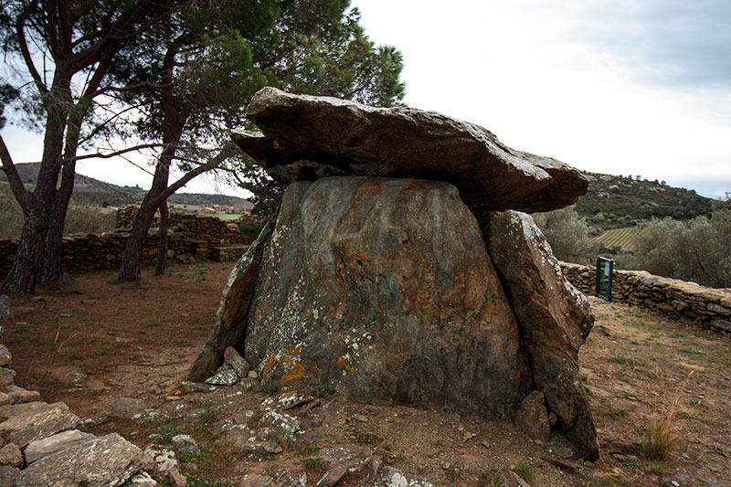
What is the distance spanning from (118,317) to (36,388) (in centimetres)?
316

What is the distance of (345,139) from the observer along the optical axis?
162 inches

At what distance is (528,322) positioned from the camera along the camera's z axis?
389cm

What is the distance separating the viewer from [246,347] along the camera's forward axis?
4.47 metres

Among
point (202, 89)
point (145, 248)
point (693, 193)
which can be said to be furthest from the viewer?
point (693, 193)

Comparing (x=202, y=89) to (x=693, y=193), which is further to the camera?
(x=693, y=193)

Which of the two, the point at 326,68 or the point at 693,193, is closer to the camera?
the point at 326,68

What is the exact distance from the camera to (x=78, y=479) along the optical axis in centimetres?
196

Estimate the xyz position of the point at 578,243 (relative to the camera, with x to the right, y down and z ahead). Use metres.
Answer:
(10.85, 0.00, 19.59)

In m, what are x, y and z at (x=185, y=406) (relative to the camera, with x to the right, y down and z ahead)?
(-1.67, 1.51, 3.58)

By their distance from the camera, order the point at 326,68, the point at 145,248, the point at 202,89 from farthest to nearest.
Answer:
the point at 145,248, the point at 326,68, the point at 202,89

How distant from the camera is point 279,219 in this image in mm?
4867

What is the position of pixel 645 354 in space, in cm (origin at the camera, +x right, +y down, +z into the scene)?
(470, 186, 646)

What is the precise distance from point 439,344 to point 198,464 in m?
2.28

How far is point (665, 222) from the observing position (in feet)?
58.1

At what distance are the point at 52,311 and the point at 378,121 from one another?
6871 millimetres

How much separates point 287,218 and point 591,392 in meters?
4.32

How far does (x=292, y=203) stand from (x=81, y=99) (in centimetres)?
525

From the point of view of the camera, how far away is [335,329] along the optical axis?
4.04 metres

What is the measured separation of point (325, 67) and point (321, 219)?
274 inches

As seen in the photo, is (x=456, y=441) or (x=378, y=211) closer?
(x=456, y=441)

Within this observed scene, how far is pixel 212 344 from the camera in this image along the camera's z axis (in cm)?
430

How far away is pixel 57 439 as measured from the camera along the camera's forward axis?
237cm
